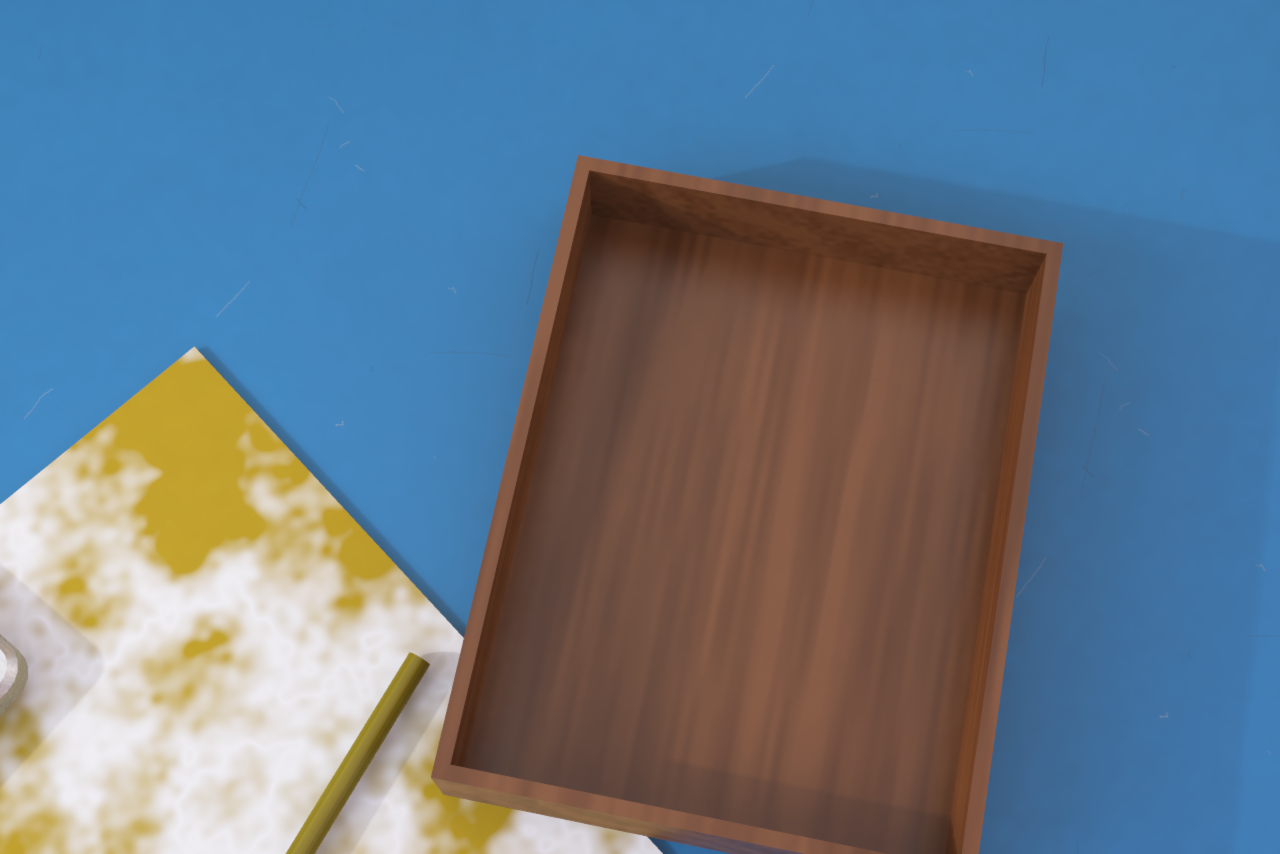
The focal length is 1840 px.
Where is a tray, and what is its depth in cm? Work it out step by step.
Position in the image: (757, 523)
Opposite edges: (502, 476), (1017, 570)
Span in the image = √((1017 - 502)² + (570 - 476)²) = 524 px
Actual span ≈ 12.4 cm
Distance from the camera = focal length × actual span / span in the image = 1840 × 12.4 / 524 = 43.5 cm
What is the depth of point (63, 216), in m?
0.500
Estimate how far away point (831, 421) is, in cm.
47.5
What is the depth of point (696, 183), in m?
0.469
